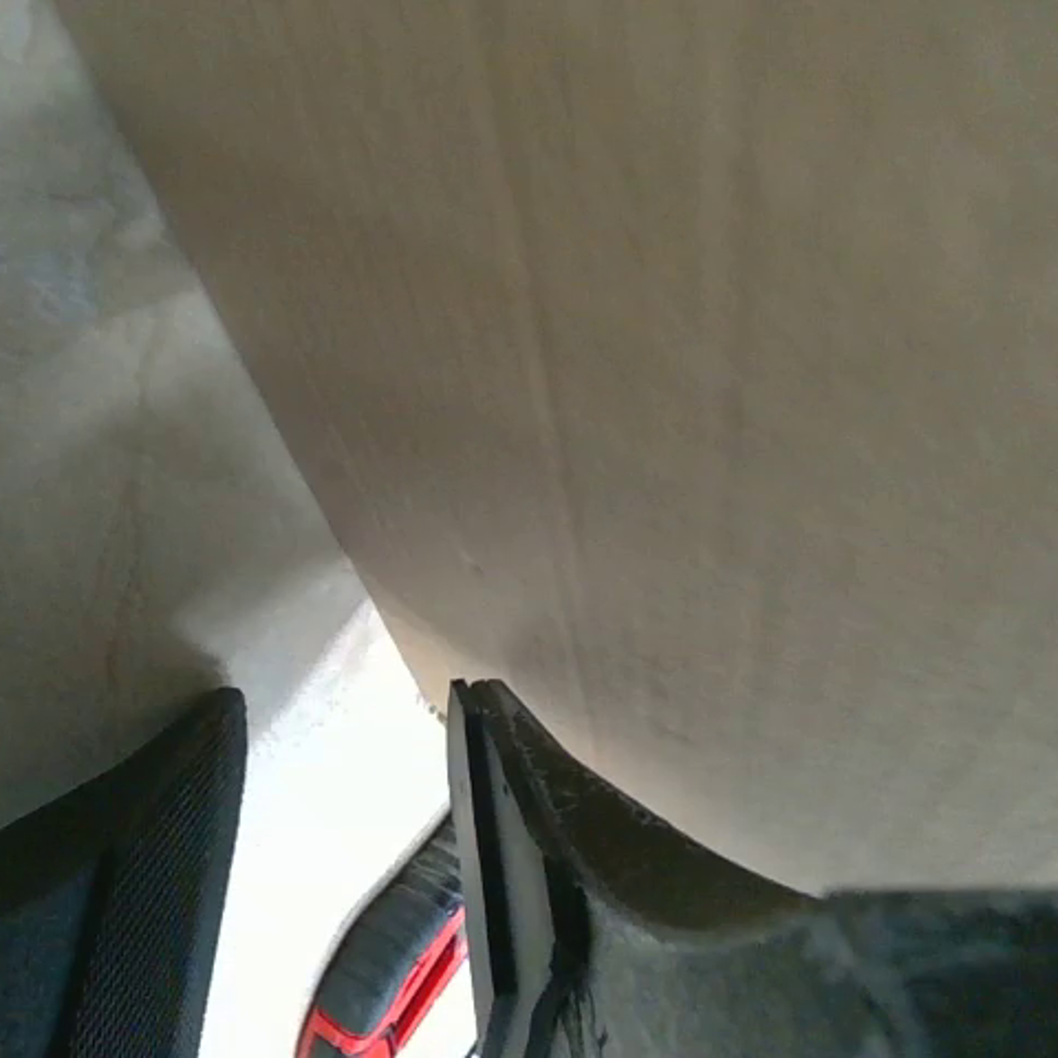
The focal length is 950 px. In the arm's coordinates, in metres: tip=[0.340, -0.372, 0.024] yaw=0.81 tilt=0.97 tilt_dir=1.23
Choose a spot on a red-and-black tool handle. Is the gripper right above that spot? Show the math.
Red-and-black tool handle: pixel (397, 957)
Spot straight below the gripper: (283, 656)
Error right in the picture ≈ 0.025 m
Error up in the picture ≈ -0.098 m
Picture right, in the arm's axes = (cos(yaw), sin(yaw)) = (cos(0.81), sin(0.81)) = (0.689, 0.724)
Picture up, in the arm's axes = (-sin(yaw), cos(yaw)) = (-0.724, 0.689)
Move = error right * picture right + error up * picture up = 0.025 * (0.689, 0.724) + (-0.098) * (-0.724, 0.689) = (0.088, -0.049) m
Target = tip + move = (0.340, -0.372) + (0.088, -0.049) = (0.428, -0.421) m
Length of the move = sqrt(0.088^2 + (-0.049)^2) = 0.101 m
Lined up (within 0.02 m)? 0.101 >= 0.02, so no
